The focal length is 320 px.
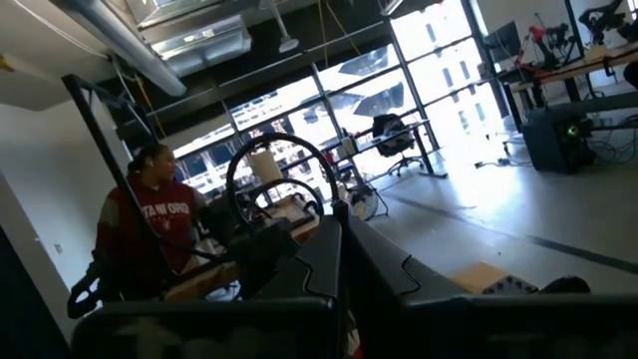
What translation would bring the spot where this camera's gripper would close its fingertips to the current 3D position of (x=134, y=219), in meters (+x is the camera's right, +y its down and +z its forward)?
(-0.863, 0.180, 1.401)

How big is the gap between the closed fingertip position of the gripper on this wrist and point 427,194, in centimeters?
381.4

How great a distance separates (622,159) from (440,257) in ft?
5.688

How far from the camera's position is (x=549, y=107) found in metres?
3.015

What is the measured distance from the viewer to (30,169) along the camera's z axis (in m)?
3.455

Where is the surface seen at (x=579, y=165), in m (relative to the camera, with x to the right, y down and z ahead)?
(2.257, -0.106, 2.771)

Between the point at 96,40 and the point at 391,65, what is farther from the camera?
the point at 391,65

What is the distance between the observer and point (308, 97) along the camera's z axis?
4.652 m

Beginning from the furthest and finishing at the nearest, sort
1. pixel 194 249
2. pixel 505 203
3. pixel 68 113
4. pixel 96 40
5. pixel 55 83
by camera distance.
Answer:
1. pixel 68 113
2. pixel 55 83
3. pixel 96 40
4. pixel 505 203
5. pixel 194 249

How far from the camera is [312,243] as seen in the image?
0.271 feet

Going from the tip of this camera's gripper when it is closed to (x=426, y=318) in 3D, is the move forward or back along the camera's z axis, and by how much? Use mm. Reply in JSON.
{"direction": "back", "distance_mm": 60}

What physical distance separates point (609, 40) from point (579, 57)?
0.779 ft

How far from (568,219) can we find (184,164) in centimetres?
433.2

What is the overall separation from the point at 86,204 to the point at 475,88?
17.673 ft

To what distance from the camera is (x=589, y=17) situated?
2914 millimetres

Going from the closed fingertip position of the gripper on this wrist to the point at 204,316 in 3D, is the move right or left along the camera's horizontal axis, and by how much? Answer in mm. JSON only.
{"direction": "left", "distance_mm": 22}

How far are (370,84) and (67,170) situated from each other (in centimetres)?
405.7

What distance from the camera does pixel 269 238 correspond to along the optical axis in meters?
0.292

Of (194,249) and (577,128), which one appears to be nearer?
(194,249)

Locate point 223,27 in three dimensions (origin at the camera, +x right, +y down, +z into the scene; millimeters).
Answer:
(-1034, -1662, 3596)

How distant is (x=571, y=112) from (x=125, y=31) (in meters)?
3.781

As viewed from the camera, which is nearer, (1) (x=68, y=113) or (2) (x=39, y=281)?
(2) (x=39, y=281)

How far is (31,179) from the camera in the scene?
11.212 ft

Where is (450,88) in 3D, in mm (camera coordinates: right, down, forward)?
(1906, -1277, 4652)

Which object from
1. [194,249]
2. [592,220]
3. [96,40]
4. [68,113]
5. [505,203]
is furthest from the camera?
[68,113]

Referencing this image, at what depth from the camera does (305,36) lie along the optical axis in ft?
14.721

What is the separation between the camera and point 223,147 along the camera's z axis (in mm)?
4614
